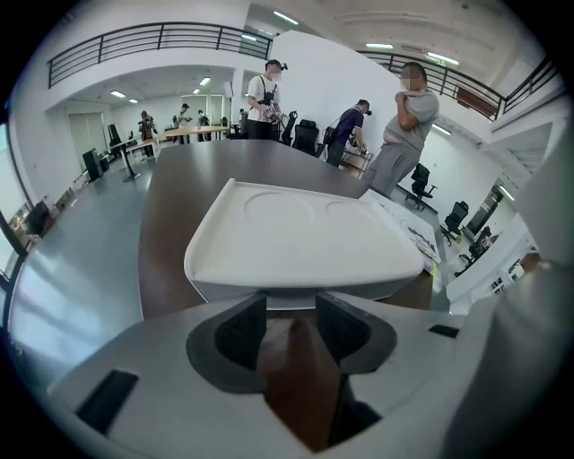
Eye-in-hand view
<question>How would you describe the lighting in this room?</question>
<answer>Bright indoor lighting</answer>
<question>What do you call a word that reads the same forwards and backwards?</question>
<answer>A palindrome</answer>
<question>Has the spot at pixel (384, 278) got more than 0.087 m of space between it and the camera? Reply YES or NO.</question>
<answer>YES</answer>
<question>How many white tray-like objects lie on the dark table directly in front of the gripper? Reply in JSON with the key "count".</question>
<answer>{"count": 1}</answer>
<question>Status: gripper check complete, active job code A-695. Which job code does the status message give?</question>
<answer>The active job code is A-695.</answer>
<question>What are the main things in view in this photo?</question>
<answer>A white tray-like object on a dark brown table, several people, office chairs, railings and ceiling lights are in view, with the gripper in front.</answer>
